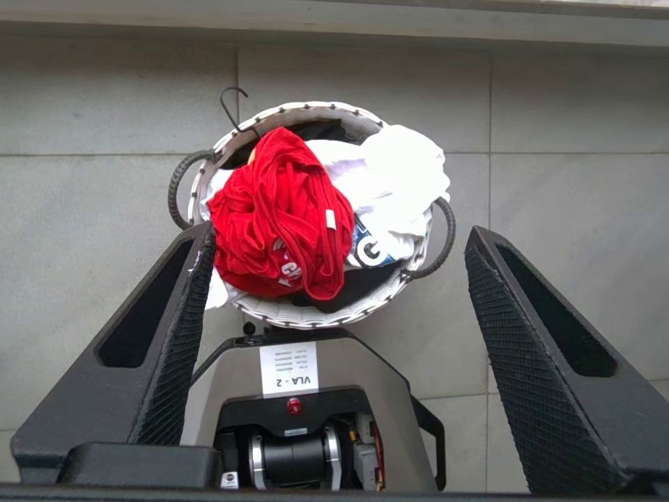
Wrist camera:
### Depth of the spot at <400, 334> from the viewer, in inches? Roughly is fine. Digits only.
46

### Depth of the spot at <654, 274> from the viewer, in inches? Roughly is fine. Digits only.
52

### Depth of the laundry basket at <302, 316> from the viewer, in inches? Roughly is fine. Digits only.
30

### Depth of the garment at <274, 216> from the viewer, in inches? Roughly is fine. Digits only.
25

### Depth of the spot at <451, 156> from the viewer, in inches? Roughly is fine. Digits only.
46

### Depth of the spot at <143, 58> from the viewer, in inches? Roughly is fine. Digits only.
39

